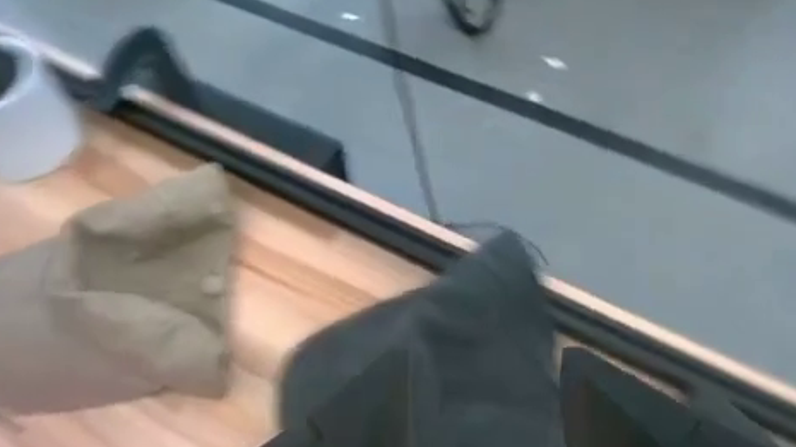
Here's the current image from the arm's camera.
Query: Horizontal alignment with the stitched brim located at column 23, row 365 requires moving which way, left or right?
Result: Left, as far as I can tell.
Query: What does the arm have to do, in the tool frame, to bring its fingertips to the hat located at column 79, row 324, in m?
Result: You'd move 0.24 m left, 0.10 m down and 0.23 m forward.
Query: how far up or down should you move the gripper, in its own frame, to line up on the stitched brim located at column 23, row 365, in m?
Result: Go 0.13 m down.
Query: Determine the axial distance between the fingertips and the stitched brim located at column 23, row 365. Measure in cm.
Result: About 23 cm, forward only.
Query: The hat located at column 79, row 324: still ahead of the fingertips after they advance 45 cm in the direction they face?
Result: No
